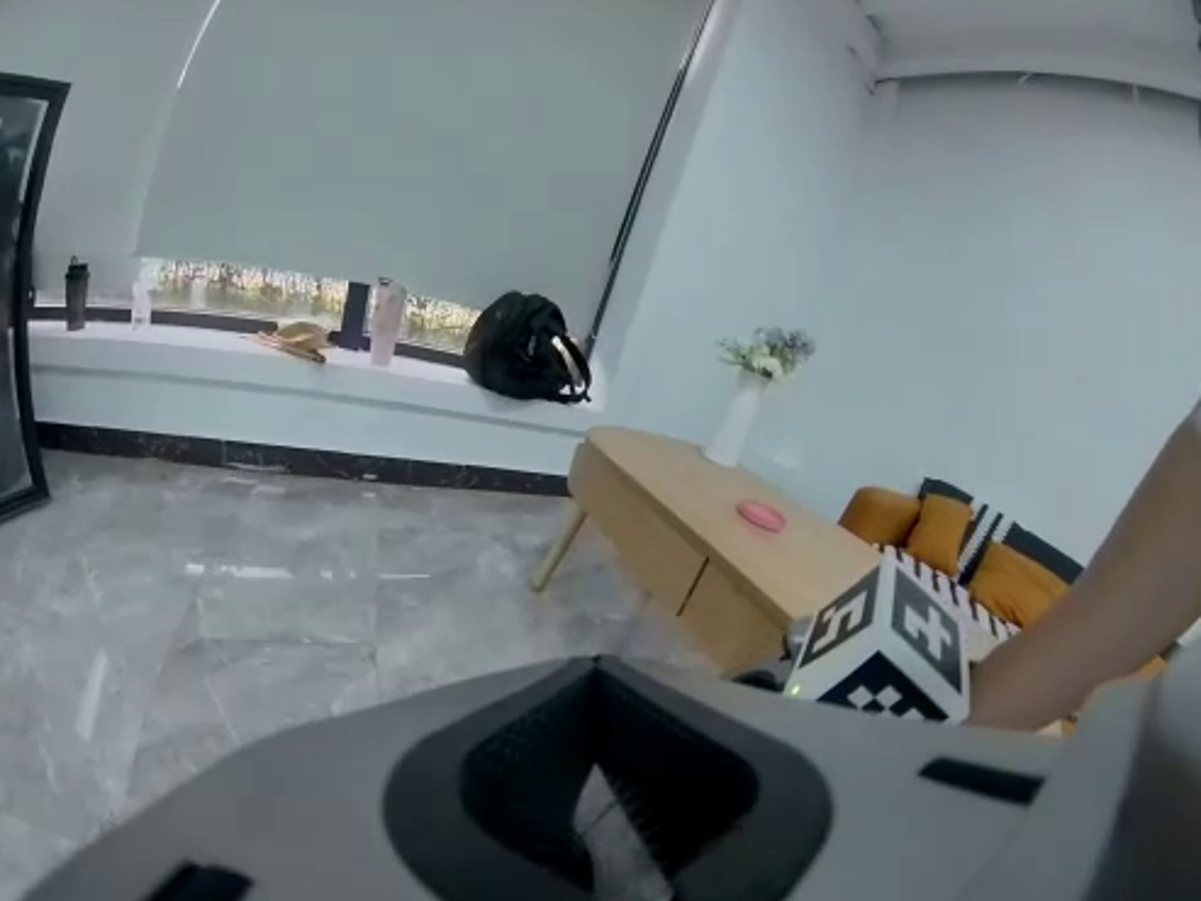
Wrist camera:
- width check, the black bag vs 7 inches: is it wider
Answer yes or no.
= Yes
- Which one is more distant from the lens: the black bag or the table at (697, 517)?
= black bag
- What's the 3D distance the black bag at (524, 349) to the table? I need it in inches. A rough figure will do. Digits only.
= 31
